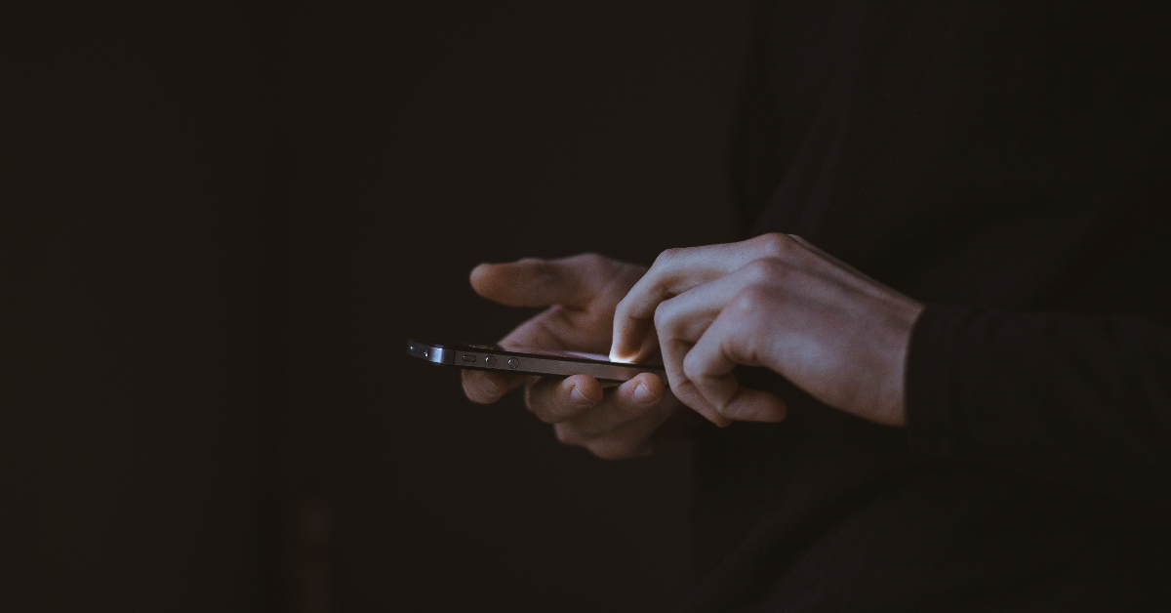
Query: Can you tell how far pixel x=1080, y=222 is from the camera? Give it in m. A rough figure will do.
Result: 0.25 m
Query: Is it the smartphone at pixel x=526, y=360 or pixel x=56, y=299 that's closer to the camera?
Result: the smartphone at pixel x=526, y=360
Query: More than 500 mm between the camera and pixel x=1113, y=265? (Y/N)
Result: N
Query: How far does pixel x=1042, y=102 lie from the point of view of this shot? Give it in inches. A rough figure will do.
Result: 10 in
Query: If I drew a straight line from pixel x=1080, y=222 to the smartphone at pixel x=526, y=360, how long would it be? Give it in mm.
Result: 204 mm
